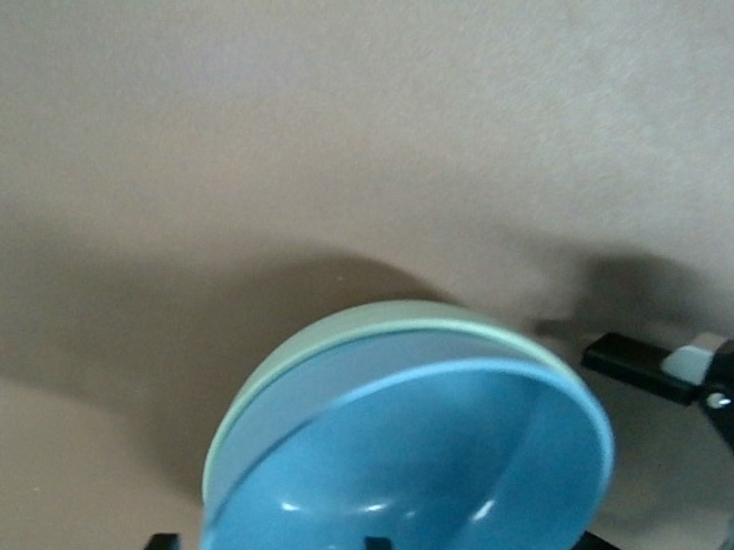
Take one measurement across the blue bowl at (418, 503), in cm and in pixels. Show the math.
Physical size ≈ 12.0 cm
Edge pixels: (202, 543), (604, 414)
Size in the image = √((604 - 202)² + (543 - 414)²) = 422 px
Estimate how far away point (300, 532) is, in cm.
24.2
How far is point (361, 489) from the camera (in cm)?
25.1
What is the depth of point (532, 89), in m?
0.187
